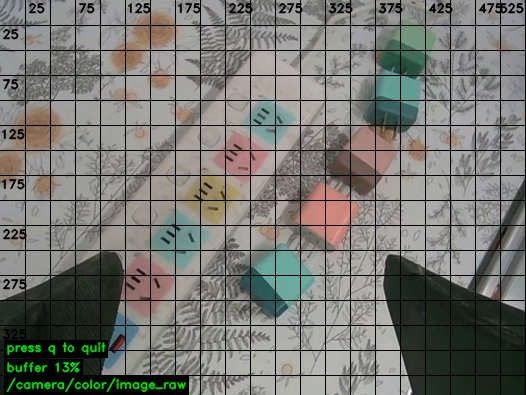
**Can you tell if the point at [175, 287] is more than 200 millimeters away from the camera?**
Yes.

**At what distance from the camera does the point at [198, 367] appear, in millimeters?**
320

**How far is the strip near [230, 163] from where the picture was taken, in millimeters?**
346

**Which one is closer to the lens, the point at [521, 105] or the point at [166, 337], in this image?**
point at [166, 337]

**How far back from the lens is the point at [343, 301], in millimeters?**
353

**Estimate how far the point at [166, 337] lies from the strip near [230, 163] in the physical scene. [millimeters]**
145

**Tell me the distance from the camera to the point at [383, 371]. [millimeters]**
339

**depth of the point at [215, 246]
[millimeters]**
322

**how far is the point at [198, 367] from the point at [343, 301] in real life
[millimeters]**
128

